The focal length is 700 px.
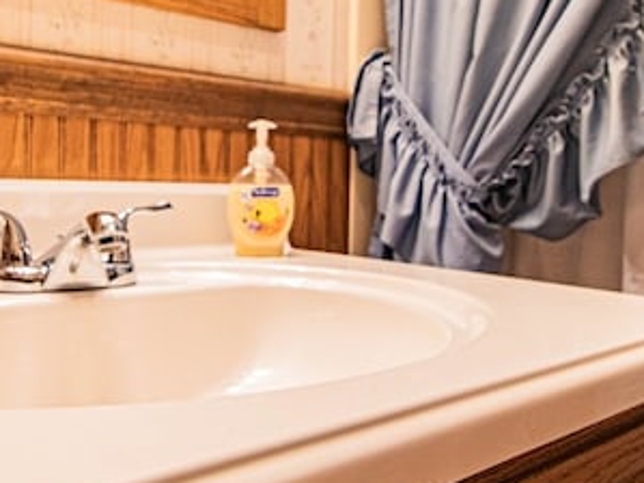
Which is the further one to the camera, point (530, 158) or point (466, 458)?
point (530, 158)

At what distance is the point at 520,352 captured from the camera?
417mm

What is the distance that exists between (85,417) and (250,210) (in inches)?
22.8

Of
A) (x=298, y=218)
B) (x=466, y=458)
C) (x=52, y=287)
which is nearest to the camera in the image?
(x=466, y=458)

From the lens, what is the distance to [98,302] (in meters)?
0.60

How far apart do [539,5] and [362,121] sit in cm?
28

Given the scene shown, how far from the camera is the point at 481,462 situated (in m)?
0.33

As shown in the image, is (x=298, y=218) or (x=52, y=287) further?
(x=298, y=218)

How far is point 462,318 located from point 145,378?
0.28 meters

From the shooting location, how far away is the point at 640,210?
37.8 inches

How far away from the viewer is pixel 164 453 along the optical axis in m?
0.23

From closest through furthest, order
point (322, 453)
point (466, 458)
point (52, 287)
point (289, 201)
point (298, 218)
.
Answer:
1. point (322, 453)
2. point (466, 458)
3. point (52, 287)
4. point (289, 201)
5. point (298, 218)

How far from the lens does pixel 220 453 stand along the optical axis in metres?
0.23

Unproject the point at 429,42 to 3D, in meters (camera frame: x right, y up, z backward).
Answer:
(0.15, 0.29, -1.05)

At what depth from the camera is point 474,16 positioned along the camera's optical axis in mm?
998

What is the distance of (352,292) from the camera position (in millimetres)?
691

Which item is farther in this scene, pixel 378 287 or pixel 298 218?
pixel 298 218

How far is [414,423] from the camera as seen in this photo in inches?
11.7

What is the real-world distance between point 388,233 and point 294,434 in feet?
2.67

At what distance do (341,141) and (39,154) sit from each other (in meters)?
0.50

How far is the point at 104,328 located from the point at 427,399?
379mm

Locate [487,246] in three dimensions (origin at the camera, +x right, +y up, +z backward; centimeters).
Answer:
(22, -1, -101)

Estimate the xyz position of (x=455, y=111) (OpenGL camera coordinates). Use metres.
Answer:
(0.18, 0.18, -1.02)
